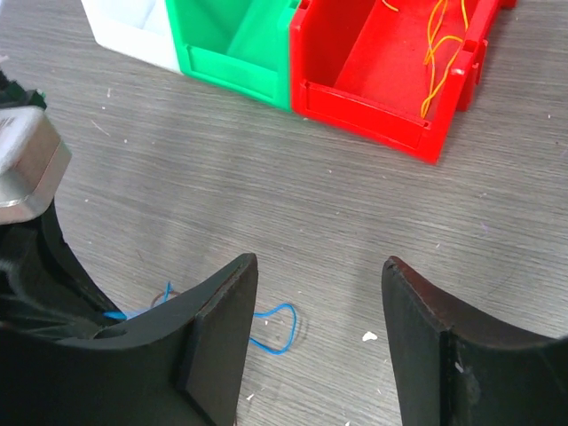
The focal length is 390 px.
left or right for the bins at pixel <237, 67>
left
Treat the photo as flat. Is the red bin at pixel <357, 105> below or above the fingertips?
above
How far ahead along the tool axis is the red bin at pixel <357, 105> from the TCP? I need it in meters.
0.150
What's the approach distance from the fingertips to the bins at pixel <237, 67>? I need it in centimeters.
20.7
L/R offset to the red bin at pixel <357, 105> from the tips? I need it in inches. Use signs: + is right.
1.0
